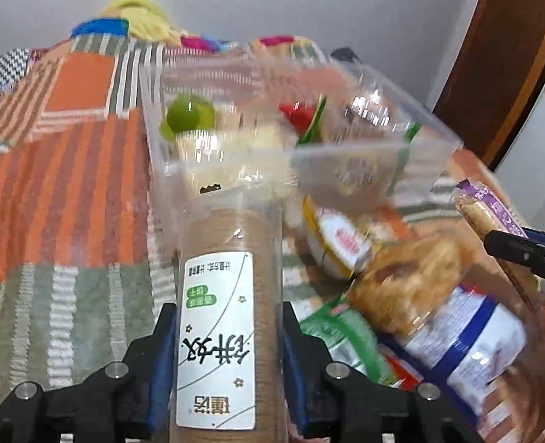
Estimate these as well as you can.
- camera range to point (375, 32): 1572 millimeters
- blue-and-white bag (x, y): (466, 346)
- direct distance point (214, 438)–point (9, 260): 206 millimeters
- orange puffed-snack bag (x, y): (405, 279)
